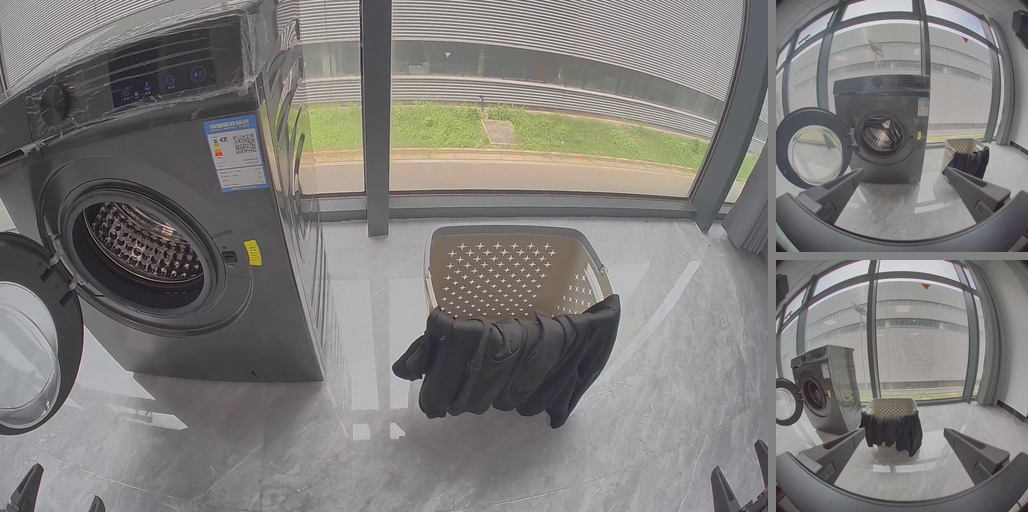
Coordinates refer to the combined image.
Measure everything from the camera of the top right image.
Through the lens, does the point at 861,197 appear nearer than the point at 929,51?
Yes

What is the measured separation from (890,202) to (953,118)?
130.6cm

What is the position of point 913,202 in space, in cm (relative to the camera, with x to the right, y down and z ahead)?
(8.2, 56.6, 49.3)

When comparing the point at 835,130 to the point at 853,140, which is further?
the point at 853,140

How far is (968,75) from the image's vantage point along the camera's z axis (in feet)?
3.250

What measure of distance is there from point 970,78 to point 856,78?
5.043ft

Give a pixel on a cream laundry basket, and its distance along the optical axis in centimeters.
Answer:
(960, 144), 75.4 centimeters

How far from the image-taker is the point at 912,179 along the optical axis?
64.1 cm

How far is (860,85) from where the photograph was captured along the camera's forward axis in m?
0.412

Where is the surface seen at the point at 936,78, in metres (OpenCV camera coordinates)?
(0.463, -0.634, 1.013)

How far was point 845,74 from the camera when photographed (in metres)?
0.945

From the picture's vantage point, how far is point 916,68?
97.0 centimetres

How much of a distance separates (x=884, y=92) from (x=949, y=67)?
113.0cm

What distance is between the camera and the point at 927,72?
855 mm

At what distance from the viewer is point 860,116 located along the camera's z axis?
0.472 m

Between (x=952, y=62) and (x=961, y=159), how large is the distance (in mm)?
1266

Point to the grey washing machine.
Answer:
(886, 131)

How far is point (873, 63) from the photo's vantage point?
93.0 cm

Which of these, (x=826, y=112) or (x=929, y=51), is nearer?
(x=826, y=112)
